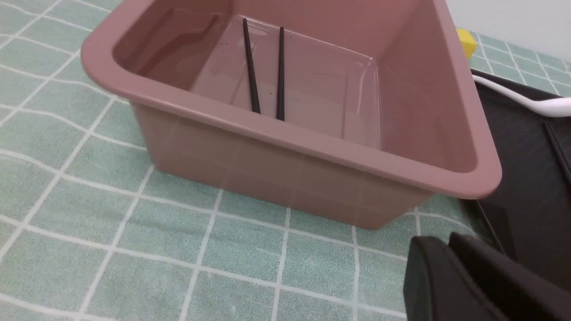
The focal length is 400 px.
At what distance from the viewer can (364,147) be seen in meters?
0.198

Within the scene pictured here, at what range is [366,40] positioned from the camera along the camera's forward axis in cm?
43.3

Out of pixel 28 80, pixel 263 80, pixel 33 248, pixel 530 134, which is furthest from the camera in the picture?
pixel 530 134

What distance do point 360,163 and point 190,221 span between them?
4.48 inches

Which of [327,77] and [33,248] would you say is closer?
[33,248]

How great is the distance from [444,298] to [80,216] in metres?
0.206

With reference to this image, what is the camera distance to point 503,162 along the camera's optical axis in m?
0.373

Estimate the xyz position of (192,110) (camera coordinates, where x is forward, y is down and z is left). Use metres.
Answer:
(0.184, -0.025, 0.043)

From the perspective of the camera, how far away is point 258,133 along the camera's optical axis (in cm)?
18.7

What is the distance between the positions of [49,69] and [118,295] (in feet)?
0.629

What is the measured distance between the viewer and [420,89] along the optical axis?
1.059 feet

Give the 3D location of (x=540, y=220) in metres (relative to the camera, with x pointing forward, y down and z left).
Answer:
(0.330, 0.045, -0.206)

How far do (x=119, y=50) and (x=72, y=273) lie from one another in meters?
0.116

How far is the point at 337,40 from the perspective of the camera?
0.437 meters

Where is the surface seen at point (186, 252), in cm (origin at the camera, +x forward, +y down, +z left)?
(23.1, 5.0, 5.8)

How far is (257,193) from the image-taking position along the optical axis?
260 millimetres

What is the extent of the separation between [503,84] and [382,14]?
0.177 metres

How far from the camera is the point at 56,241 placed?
21.5cm

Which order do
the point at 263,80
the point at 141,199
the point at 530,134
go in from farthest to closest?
the point at 530,134 > the point at 263,80 > the point at 141,199

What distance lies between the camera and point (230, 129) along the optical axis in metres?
0.188

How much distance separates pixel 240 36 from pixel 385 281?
0.892 ft

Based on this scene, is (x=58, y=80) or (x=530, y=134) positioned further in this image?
(x=530, y=134)

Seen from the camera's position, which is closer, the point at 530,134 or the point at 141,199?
the point at 141,199
